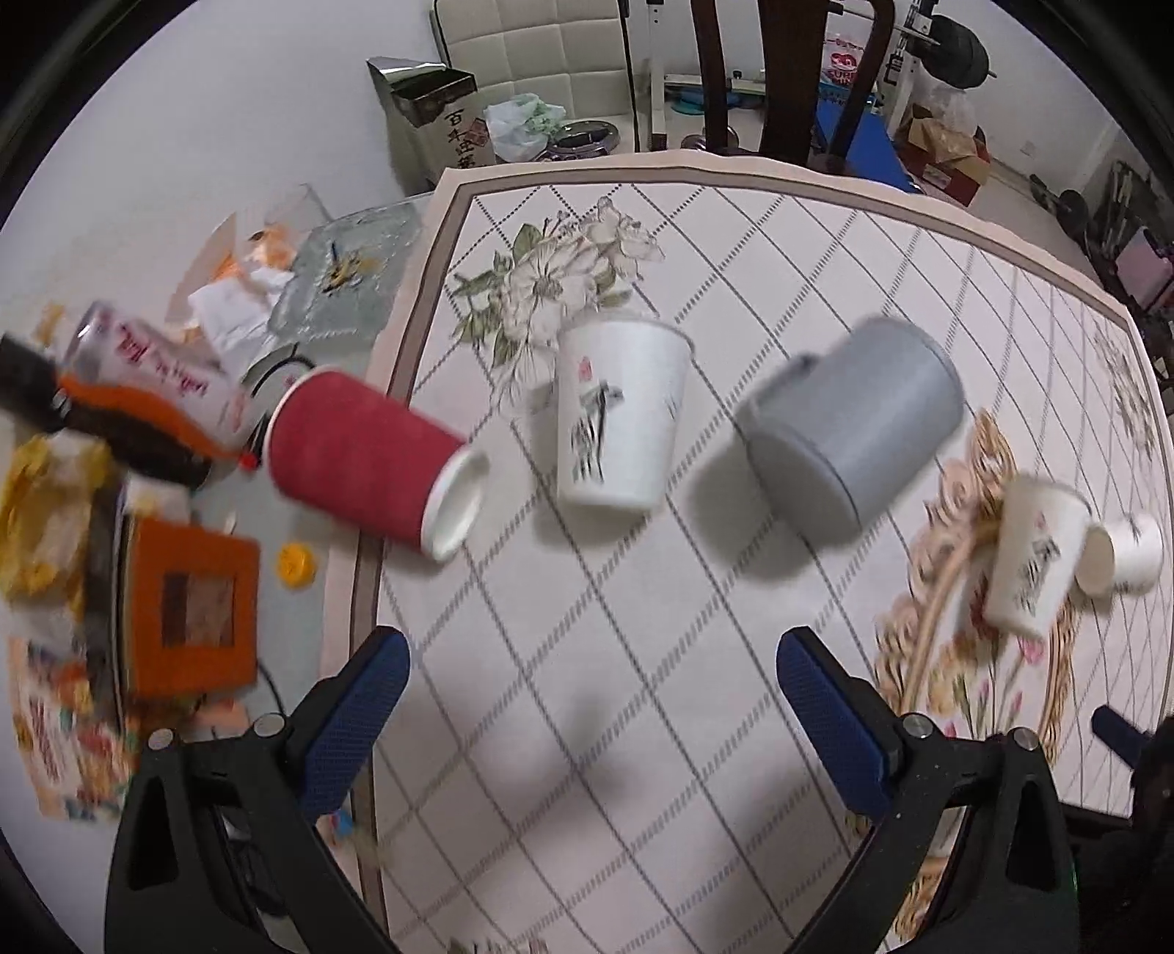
<question>Going straight to the grey cup at pixel (x=841, y=428) from the white paper cup at pixel (x=621, y=365), does the wrist move toward the image's right or left side?</question>
<answer>right</answer>
<question>With the origin at the grey cup at pixel (x=841, y=428) and x increasing to the right in the image, is the white paper cup at pixel (x=621, y=365)'s x coordinate negative or positive?</question>
<answer>negative</answer>
